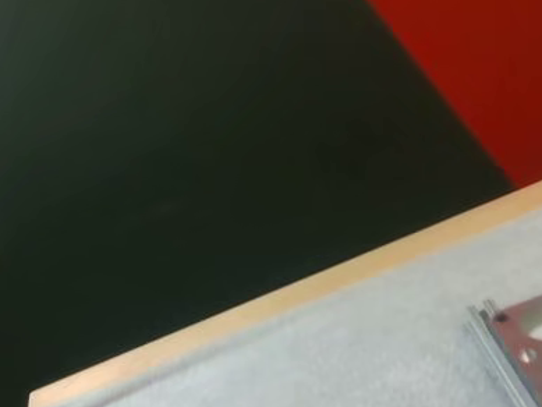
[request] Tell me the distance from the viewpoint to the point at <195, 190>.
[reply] 42.8 inches from the camera.
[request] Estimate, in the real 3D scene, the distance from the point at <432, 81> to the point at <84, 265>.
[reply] Approximately 19.9 inches.
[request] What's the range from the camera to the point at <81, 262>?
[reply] Somewhere near 43.1 inches.
